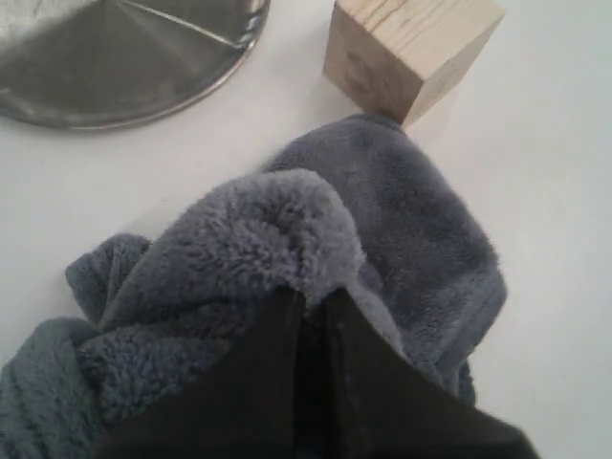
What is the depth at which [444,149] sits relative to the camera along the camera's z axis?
359mm

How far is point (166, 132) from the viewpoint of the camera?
1.141 feet

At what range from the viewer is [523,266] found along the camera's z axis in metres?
0.330

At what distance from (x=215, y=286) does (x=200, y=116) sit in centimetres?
24.6

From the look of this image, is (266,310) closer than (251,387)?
No

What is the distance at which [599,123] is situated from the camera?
1.231 feet

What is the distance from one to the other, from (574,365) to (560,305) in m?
0.039

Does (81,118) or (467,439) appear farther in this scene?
(81,118)

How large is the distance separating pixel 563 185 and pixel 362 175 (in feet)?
0.523

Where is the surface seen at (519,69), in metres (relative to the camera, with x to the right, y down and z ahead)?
(0.175, -0.115, 0.389)

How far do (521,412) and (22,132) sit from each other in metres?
0.385

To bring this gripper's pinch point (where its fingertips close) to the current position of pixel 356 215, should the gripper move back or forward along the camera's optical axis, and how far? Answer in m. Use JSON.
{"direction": "forward", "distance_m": 0.182}

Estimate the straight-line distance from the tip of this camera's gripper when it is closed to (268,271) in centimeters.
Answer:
2.1

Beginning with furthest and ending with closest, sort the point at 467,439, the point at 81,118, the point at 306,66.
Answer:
1. the point at 306,66
2. the point at 81,118
3. the point at 467,439

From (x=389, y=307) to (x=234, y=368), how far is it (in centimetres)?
21.3

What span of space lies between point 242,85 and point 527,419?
30.2cm

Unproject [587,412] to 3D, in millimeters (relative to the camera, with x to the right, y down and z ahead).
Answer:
(178, 128, 300)

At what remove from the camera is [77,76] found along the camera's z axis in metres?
0.350

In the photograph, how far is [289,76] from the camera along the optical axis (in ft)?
1.222

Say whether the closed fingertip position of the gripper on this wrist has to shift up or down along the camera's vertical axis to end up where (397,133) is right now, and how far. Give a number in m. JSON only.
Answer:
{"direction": "up", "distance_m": 0.086}

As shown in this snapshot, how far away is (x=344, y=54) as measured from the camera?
1.095 feet

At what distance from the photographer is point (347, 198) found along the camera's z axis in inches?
11.97

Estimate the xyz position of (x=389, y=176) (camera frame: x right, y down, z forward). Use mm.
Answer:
(56, -22, 314)

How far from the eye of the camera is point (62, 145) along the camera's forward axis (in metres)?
0.338

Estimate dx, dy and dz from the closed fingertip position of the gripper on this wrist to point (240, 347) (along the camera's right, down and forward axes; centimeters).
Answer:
(-1.3, -0.9, -3.6)

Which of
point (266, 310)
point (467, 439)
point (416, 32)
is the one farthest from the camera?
point (416, 32)

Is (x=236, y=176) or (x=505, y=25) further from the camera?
(x=505, y=25)
